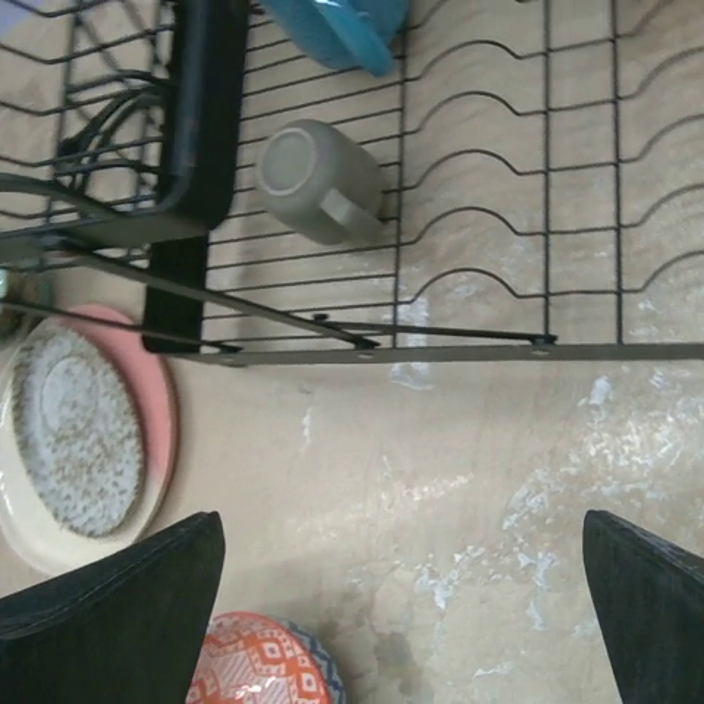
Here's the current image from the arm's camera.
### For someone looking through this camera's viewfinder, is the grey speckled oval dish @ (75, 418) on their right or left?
left

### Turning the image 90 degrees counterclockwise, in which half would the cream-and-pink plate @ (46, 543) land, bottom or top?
bottom

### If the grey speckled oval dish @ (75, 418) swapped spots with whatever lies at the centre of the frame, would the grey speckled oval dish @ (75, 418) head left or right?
right

